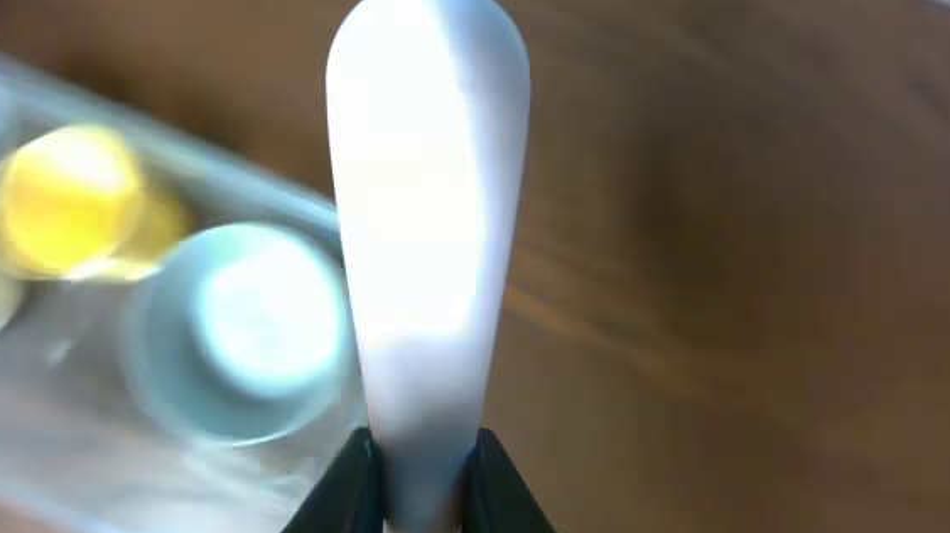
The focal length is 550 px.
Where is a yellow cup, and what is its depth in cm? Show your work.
Location: (86, 223)
Endpoints: (89, 125), (89, 277)
Size in the image = 277 - 125 = 152 px
Physical size ≈ 8.1 cm
Distance from the camera = focal length · physical size / size in the image = 550 · 8.1 / 152 = 29.3 cm
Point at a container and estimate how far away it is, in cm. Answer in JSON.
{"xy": [14, 419], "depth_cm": 35.5}
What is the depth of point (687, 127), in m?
0.387
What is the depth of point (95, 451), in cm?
35.3
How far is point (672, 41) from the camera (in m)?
0.396
